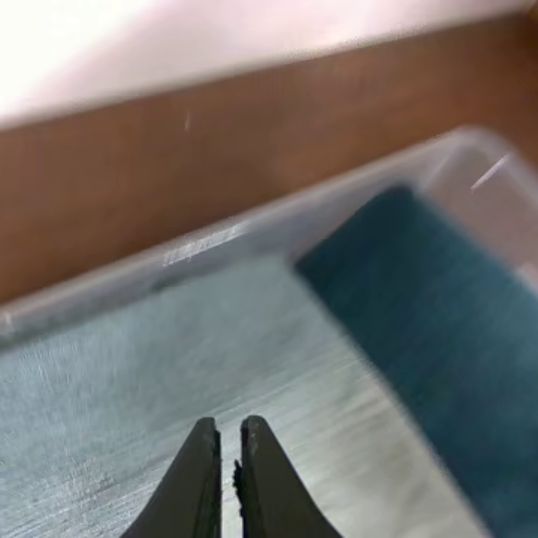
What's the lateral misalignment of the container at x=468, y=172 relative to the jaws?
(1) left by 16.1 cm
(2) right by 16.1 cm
2

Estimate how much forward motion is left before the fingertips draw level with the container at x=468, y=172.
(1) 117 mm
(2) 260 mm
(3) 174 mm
2

